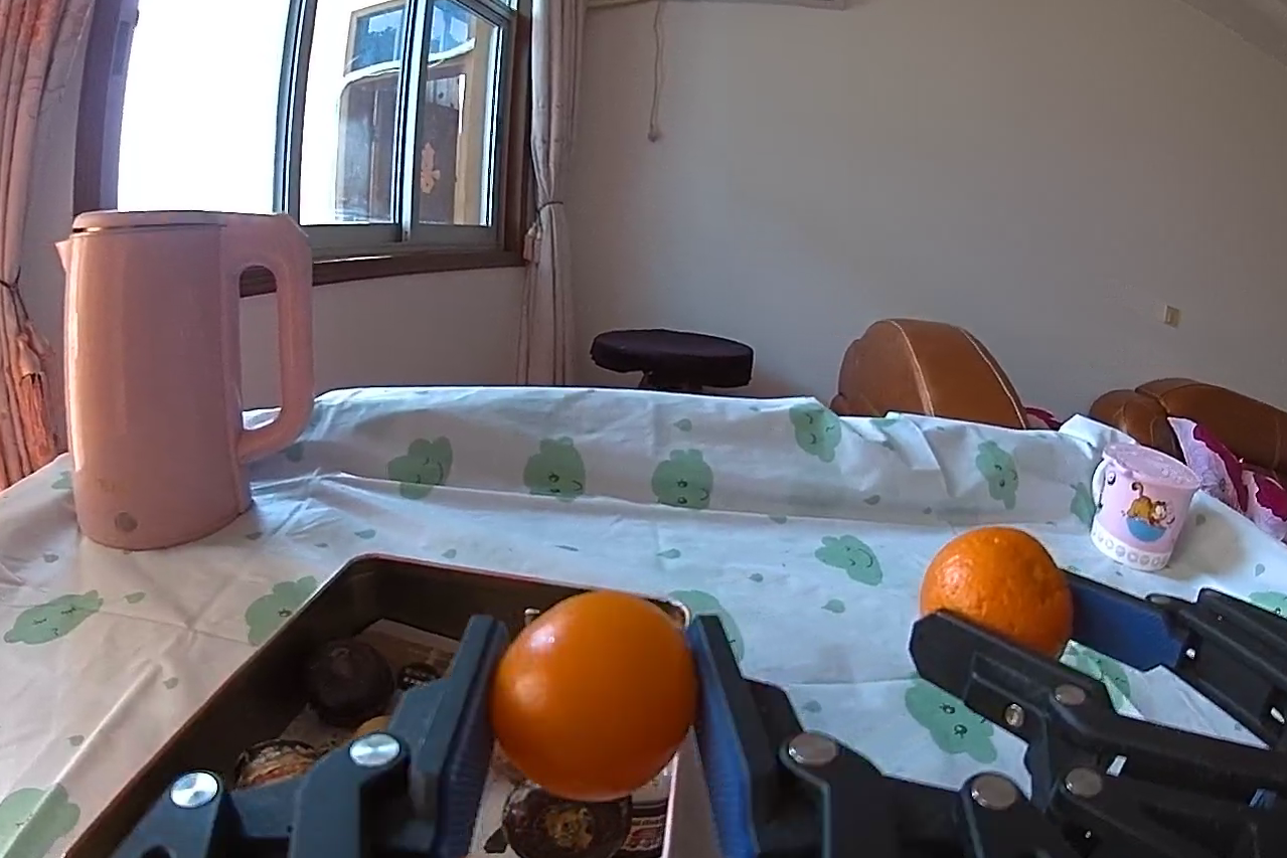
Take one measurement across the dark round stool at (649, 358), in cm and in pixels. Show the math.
Physical span ~ 57.8 cm
Edge pixels: (589, 354), (753, 367)
Span in pixels = sqrt((753 - 589)**2 + (367 - 354)**2) = 165 px
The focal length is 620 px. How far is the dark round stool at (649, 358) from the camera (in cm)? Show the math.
Distance from the camera = focal length * physical span / span in pixels = 620 * 57.8 / 165 = 217.2 cm
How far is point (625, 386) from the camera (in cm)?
248.5
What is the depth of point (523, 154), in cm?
216.5
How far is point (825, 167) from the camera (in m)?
2.138
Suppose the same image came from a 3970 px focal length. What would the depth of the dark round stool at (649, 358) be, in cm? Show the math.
Distance from the camera = focal length * physical span / span in pixels = 3970 * 57.8 / 165 = 1390.7 cm
